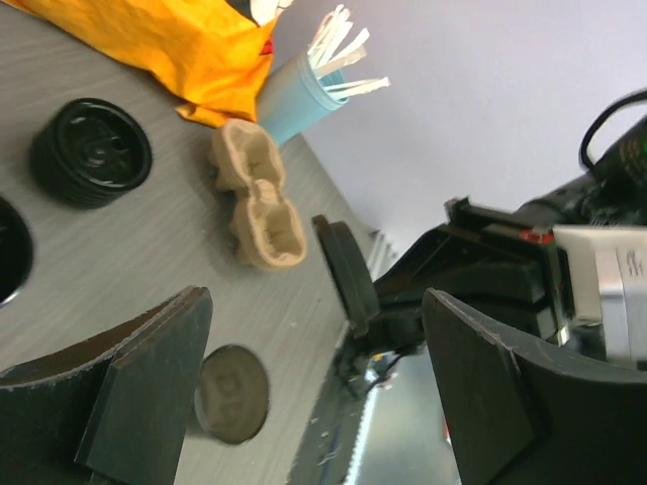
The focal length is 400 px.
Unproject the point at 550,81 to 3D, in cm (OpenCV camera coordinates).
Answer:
(38.8, -28.1, 67.5)

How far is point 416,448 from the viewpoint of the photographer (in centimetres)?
75.1

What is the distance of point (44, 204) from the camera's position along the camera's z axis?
37.3 centimetres

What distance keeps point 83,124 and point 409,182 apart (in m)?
0.645

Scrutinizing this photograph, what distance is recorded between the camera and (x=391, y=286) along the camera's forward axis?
0.927ft

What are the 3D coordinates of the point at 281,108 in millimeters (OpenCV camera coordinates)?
(-67, -214, 623)

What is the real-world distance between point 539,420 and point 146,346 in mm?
84

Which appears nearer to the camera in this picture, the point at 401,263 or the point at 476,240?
the point at 476,240

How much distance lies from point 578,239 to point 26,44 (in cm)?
53.2

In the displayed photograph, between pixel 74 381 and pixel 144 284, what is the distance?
0.393 metres

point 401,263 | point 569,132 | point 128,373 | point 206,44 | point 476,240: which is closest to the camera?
point 128,373

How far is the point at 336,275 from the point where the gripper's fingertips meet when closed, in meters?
0.091

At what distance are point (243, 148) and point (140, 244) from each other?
0.219 m

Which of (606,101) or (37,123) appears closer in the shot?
(37,123)

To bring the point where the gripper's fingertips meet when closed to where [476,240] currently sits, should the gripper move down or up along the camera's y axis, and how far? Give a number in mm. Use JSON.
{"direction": "up", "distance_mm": 21}

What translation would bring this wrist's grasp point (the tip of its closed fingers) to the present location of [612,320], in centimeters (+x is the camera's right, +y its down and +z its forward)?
(13.5, 1.7, 3.0)

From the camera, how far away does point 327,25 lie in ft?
1.942

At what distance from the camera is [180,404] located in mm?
117

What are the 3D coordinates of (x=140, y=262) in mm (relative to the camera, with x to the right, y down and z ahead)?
(-202, 19, 432)

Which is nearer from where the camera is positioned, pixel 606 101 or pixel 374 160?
pixel 606 101

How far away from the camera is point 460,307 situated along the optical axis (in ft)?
0.383

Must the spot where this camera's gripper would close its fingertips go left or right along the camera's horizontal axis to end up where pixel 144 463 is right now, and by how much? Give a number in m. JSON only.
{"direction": "left", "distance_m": 0.039}

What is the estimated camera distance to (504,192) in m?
0.810

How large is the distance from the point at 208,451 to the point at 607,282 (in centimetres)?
40.7

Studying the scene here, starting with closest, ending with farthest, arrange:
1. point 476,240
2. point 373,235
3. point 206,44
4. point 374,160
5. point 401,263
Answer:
point 476,240, point 401,263, point 206,44, point 374,160, point 373,235

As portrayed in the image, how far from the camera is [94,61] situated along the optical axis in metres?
0.470

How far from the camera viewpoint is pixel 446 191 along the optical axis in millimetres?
847
